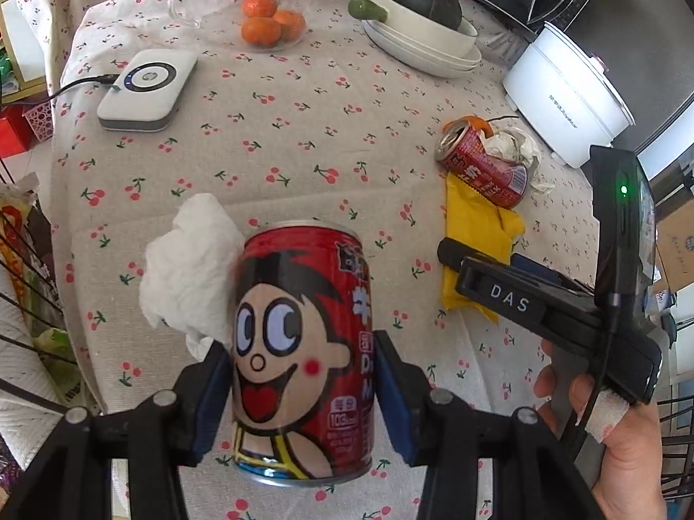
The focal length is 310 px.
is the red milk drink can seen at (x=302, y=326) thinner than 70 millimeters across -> Yes
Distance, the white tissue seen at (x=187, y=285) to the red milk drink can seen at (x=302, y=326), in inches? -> 2.0 inches
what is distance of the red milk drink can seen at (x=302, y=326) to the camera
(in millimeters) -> 91 millimeters
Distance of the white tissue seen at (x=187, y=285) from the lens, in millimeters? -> 114 millimeters
